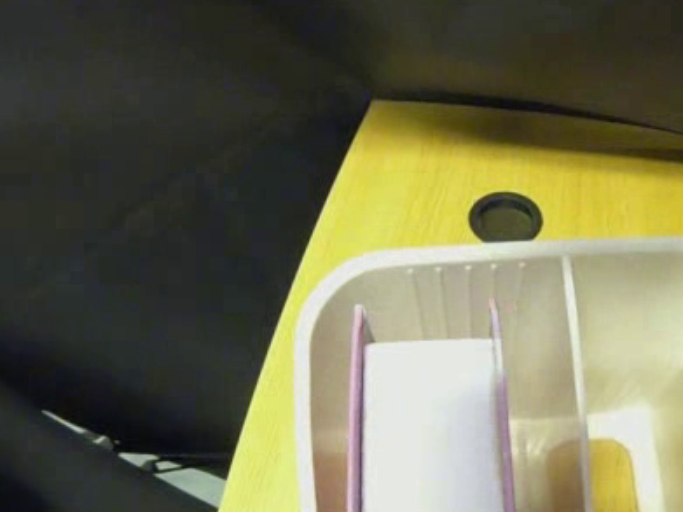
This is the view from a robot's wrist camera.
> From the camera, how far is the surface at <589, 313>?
18.8 cm.
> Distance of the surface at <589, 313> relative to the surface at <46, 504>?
54.2 cm.
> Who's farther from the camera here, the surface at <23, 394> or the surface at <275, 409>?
The surface at <23, 394>.
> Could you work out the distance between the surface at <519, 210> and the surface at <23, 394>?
48.3 cm.
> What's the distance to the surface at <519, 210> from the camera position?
41.9 cm.
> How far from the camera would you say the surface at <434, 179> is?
45.0 cm.
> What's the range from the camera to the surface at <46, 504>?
46.0 cm.
